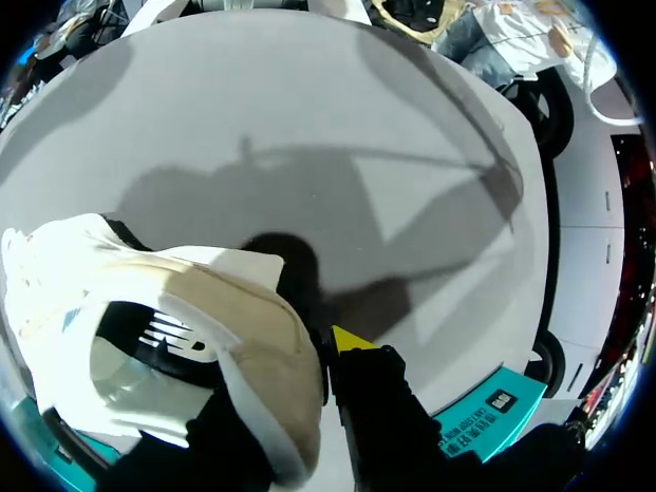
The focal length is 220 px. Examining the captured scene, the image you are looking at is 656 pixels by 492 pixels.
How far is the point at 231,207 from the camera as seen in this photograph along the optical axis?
0.165 metres

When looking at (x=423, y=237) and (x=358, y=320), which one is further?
(x=423, y=237)

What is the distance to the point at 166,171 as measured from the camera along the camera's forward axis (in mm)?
144

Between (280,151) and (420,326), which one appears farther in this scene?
(420,326)

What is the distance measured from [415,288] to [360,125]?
178 mm

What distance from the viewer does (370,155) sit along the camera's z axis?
0.201 meters

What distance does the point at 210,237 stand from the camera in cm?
16.0

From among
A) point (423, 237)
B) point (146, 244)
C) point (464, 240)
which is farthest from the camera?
point (464, 240)

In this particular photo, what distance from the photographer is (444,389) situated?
0.852ft

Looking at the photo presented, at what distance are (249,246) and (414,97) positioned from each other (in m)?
0.258

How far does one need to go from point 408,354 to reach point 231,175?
25.9 cm

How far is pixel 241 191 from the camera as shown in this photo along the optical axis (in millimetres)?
166

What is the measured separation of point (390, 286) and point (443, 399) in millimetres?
249

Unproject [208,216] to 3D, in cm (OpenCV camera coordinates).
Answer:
(-9.5, -2.3, 15.9)

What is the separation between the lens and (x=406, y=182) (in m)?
0.215

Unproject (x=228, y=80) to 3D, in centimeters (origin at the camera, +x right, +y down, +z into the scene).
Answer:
(-9.3, -15.8, 15.4)

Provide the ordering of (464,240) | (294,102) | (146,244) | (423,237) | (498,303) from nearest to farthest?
(146,244)
(294,102)
(423,237)
(464,240)
(498,303)

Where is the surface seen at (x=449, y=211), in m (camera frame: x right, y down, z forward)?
(0.146, -0.041, 0.238)

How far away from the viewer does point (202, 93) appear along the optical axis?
5.78 inches

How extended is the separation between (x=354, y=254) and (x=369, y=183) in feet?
0.225

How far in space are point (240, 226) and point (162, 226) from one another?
0.227 feet

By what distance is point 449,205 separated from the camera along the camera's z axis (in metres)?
0.238

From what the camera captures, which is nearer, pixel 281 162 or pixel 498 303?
pixel 281 162
